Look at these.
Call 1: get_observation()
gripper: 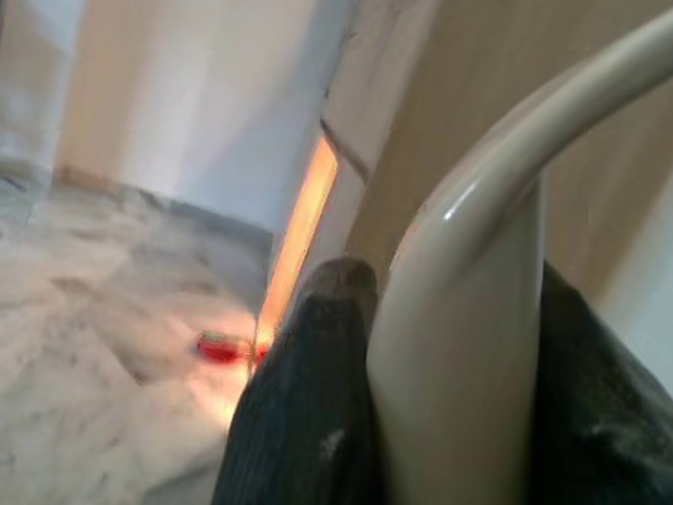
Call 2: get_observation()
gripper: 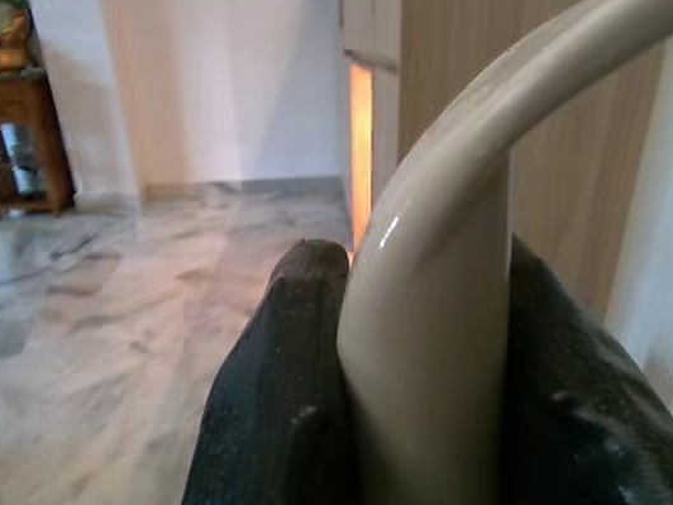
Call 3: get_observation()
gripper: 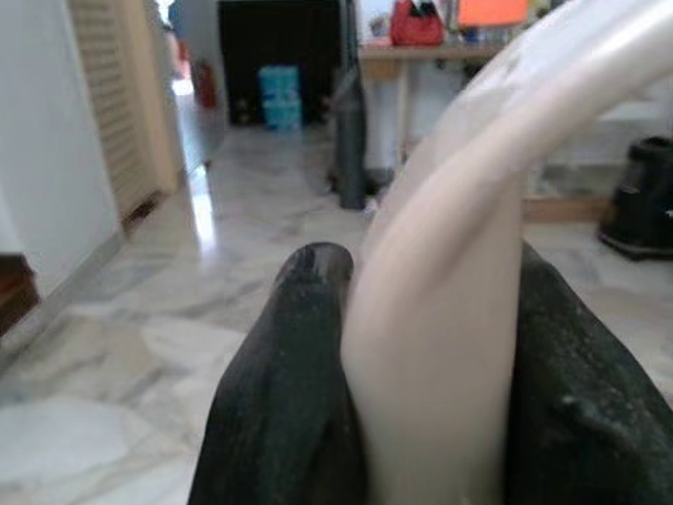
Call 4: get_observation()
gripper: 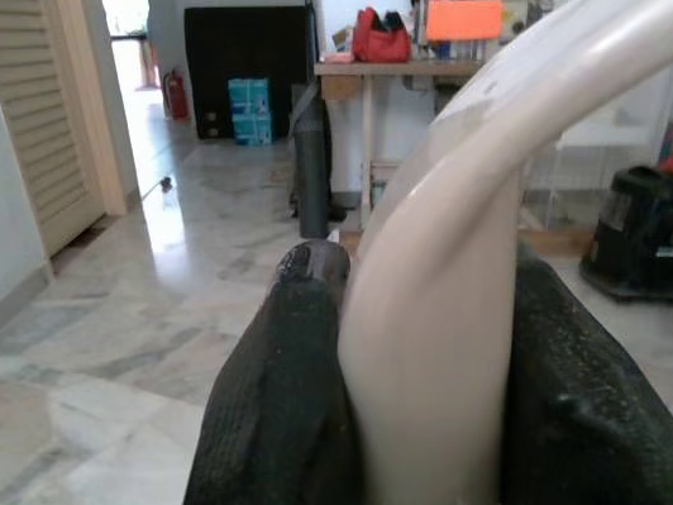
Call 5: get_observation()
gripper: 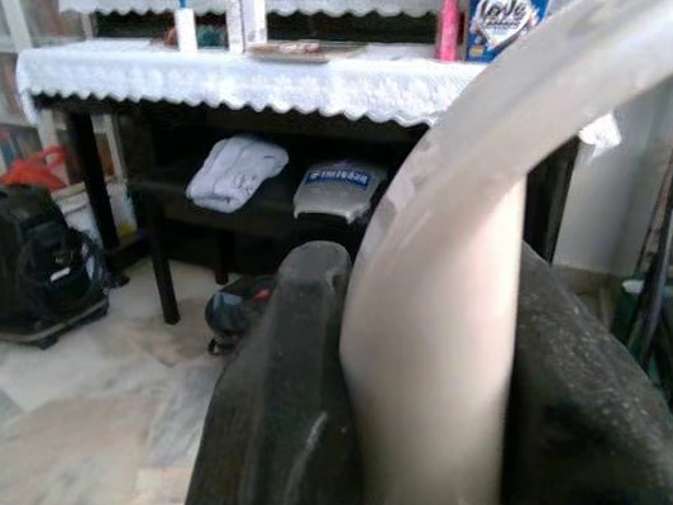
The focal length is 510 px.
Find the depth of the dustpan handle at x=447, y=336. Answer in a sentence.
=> The distance between the lens and the dustpan handle at x=447, y=336 is 5.7 cm.
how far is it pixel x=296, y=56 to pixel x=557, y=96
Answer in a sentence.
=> Going straight from pixel x=296, y=56 to pixel x=557, y=96 covers 108.5 cm.
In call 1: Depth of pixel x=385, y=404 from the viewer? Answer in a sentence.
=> Relative to the camera, pixel x=385, y=404 sits at a depth of 6.0 cm.
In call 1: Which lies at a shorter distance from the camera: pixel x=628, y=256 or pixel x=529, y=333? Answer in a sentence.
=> Looking at pixel x=628, y=256 and pixel x=529, y=333, what sits nearer the lens is pixel x=529, y=333.
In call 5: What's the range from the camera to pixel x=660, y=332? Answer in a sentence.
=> The estimated depth of pixel x=660, y=332 from the camera is 84.1 cm.
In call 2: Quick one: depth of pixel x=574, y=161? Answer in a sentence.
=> The distance from the camera to pixel x=574, y=161 is 91.6 cm.
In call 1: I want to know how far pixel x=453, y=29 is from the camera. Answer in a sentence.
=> Seen from the camera, pixel x=453, y=29 lies at a depth of 78.0 cm.
